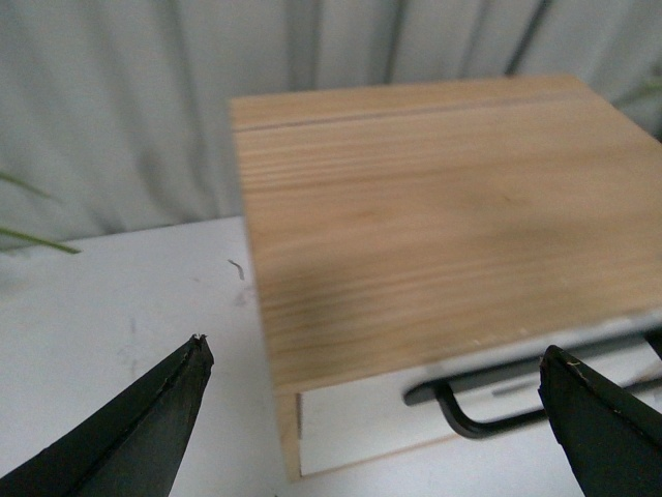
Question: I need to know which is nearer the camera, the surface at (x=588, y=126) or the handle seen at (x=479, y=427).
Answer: the handle seen at (x=479, y=427)

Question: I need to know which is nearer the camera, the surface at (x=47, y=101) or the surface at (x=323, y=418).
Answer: the surface at (x=323, y=418)

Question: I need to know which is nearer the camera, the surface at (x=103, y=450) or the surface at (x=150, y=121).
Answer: the surface at (x=103, y=450)

